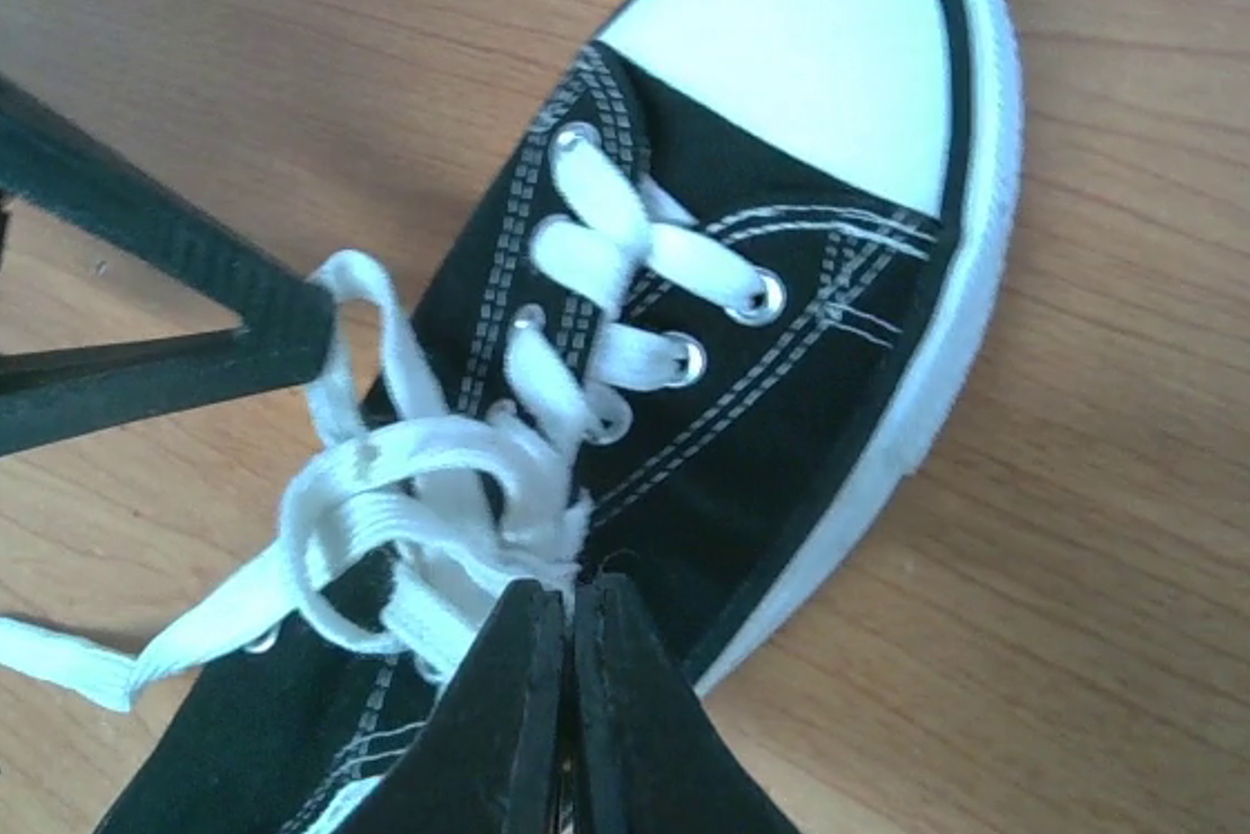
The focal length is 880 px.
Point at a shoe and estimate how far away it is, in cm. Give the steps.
Pixel: (687, 346)
Opposite edges: (433, 284), (755, 645)
Size in the image = sqrt((755 - 433)^2 + (645 - 284)^2) = 484 px
True size ≈ 8.4 cm
Distance = focal length * true size / size in the image = 880 * 8.4 / 484 = 15.3 cm
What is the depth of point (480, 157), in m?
0.207
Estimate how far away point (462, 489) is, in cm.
13.2
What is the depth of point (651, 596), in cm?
14.0
